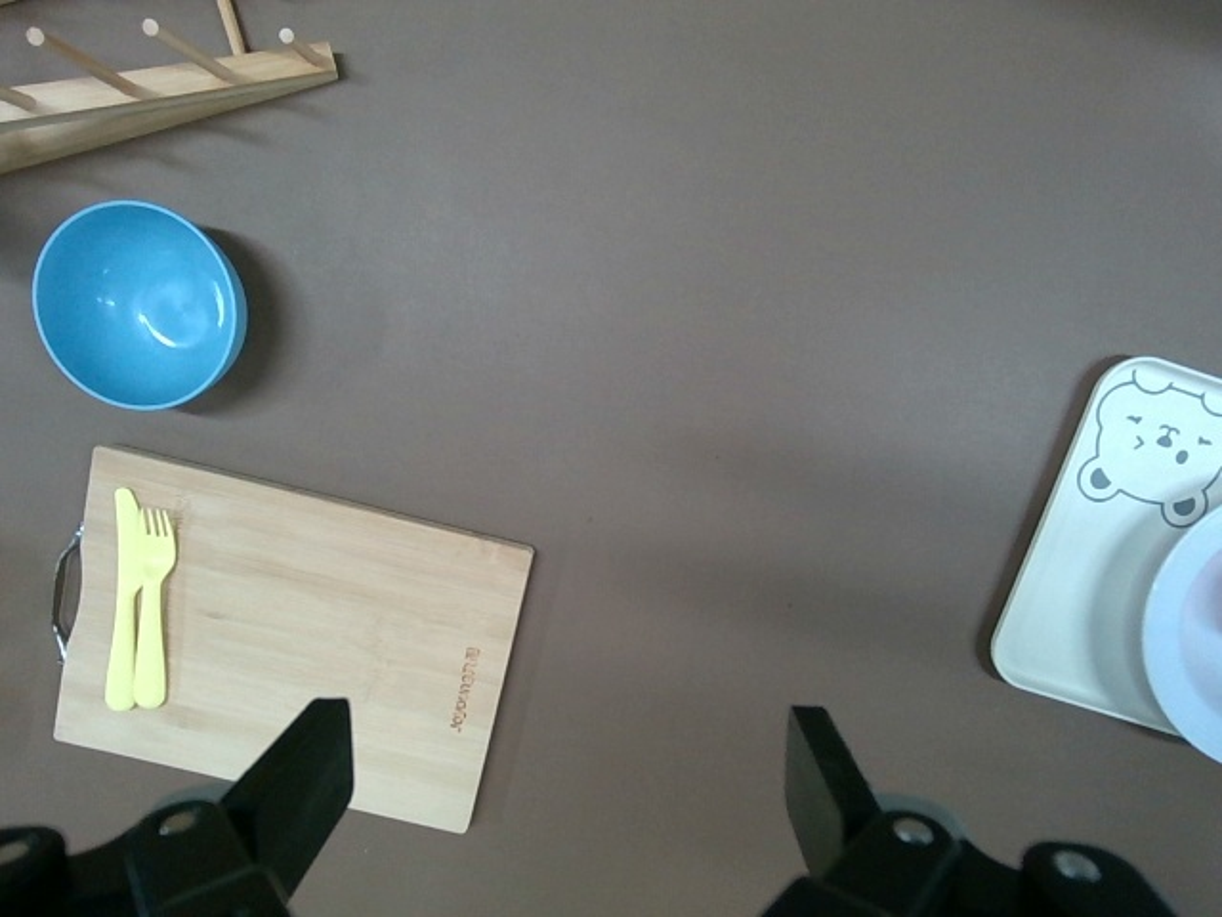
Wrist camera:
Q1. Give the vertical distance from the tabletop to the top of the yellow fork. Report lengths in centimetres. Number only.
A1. 1.7

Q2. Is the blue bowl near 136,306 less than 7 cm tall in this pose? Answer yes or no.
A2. yes

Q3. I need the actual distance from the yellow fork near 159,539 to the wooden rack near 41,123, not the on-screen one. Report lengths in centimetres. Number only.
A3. 28.2

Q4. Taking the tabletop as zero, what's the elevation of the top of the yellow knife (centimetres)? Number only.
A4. 1.7

